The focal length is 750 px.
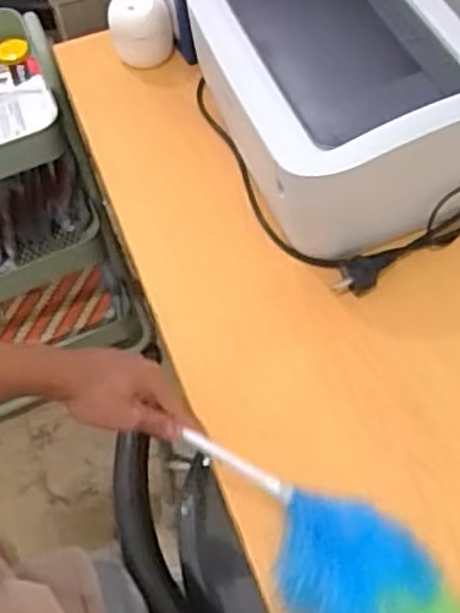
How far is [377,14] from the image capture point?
2.346 feet

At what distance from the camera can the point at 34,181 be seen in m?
1.157

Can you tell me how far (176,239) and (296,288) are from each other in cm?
14.4

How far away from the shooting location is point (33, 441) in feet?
4.754

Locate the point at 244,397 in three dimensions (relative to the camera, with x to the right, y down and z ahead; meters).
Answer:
(0.015, 0.079, 0.731)

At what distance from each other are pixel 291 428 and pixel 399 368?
11.7cm

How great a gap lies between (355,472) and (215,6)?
0.490 meters

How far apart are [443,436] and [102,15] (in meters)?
0.729

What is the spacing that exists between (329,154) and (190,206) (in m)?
0.230

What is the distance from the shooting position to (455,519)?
67.6 centimetres

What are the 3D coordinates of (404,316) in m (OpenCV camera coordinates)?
(0.175, 0.008, 0.758)

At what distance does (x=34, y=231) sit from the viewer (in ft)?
4.159

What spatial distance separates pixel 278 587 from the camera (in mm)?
661

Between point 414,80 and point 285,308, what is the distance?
0.858 ft

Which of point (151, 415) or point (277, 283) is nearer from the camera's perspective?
point (151, 415)

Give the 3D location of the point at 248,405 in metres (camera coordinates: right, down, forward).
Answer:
(0.020, 0.086, 0.728)

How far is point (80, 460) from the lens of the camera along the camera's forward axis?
4.703ft

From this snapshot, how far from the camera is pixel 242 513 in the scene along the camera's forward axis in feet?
2.241

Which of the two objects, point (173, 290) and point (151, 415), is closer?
point (151, 415)

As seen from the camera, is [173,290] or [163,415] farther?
[173,290]

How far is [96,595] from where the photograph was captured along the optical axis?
2.068ft
